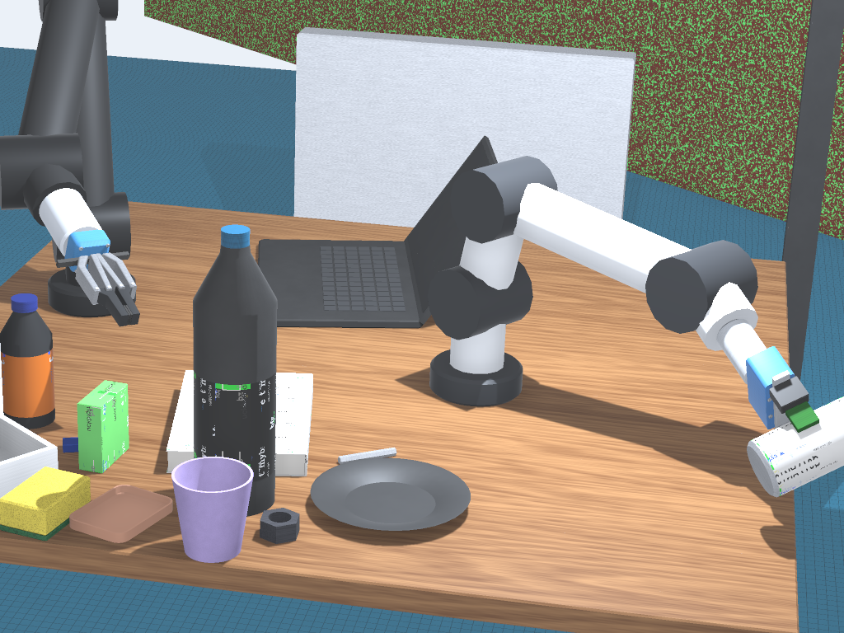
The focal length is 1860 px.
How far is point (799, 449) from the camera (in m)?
1.954
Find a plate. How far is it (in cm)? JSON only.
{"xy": [390, 494], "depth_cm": 205.2}
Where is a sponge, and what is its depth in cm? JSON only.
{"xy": [44, 503], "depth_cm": 192.9}
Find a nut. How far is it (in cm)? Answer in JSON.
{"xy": [279, 525], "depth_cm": 193.8}
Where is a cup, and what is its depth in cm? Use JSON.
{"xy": [212, 506], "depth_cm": 186.6}
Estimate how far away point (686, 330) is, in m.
2.102
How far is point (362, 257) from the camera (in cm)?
274.4
